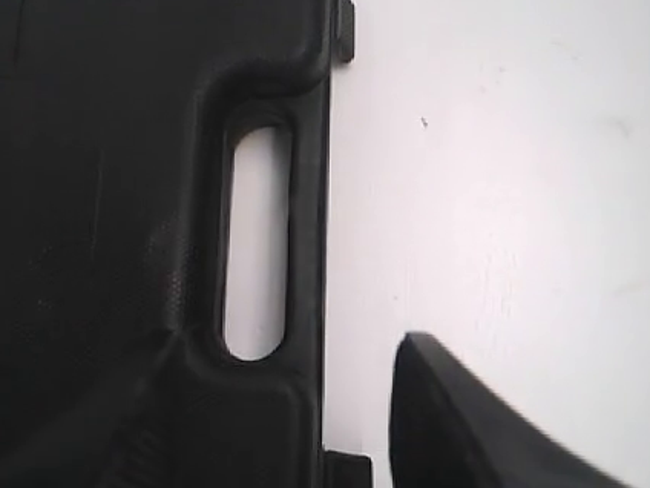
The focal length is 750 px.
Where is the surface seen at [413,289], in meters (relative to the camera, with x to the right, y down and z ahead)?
(0.036, 0.018, 0.310)

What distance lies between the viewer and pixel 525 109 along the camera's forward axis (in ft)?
1.066

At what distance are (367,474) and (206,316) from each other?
83mm

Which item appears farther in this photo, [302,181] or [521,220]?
[521,220]

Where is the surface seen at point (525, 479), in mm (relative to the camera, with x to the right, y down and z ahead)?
(20, 23, 77)

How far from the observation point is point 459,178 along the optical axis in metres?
0.319

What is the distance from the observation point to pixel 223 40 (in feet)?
0.902

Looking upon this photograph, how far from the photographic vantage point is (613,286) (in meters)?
0.309

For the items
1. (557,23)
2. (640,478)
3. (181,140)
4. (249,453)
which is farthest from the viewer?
(557,23)

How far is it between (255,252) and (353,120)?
71 mm

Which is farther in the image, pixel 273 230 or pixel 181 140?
pixel 273 230

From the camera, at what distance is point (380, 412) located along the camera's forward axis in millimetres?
300

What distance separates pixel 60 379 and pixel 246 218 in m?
0.104

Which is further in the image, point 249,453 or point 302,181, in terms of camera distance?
point 302,181

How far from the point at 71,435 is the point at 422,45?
281 mm

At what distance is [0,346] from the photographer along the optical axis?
0.251 meters

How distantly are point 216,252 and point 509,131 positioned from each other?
136 millimetres

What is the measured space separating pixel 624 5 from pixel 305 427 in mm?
228

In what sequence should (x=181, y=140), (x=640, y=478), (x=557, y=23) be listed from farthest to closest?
(x=557, y=23) > (x=640, y=478) > (x=181, y=140)

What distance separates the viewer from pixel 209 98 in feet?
0.895

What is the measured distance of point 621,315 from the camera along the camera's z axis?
307 mm

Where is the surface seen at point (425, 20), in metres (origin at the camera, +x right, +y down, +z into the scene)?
(0.044, -0.099, 0.334)

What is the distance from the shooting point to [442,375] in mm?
103
